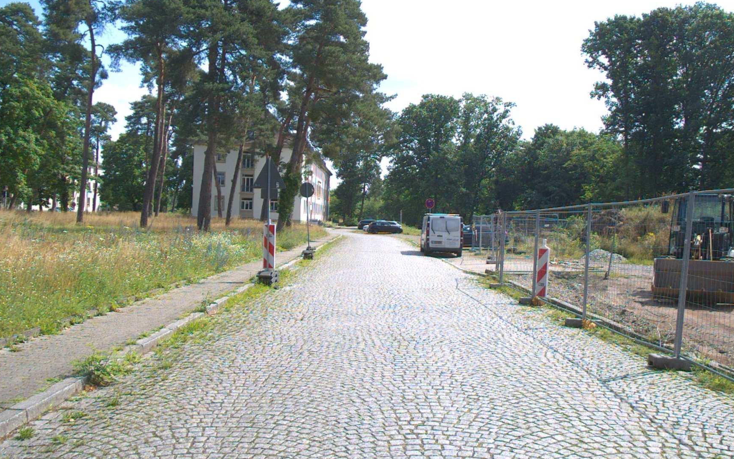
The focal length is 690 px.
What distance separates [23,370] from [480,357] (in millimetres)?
4718

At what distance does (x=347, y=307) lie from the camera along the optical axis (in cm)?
1221

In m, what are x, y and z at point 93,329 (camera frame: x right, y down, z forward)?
(-3.51, 1.22, 8.92)

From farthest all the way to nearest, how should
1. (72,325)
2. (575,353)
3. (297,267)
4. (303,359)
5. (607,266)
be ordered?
1. (607,266)
2. (297,267)
3. (72,325)
4. (575,353)
5. (303,359)

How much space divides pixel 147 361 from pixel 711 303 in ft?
41.5

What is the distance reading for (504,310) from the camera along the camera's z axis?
41.6ft

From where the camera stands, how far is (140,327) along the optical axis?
934 cm

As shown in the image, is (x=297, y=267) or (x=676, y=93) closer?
(x=297, y=267)

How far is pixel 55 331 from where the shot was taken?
8.67 meters

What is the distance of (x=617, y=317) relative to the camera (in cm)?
1193

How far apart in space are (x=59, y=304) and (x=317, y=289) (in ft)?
22.0

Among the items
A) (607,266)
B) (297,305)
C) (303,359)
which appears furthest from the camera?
(607,266)

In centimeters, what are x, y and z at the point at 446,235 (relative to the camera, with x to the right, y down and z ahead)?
(390, 26, 3352)

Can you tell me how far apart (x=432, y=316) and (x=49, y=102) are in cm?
7262

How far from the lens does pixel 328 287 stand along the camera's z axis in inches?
634

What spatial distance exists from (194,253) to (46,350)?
1055 cm

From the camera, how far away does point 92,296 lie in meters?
10.6

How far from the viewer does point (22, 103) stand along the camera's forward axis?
2754 inches

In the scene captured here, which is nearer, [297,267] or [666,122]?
[297,267]

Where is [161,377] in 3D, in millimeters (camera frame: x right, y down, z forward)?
(-1992, 1364, 6718)

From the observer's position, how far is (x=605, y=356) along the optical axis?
326 inches

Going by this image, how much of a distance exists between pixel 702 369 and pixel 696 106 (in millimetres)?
75419

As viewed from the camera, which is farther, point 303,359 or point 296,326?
point 296,326
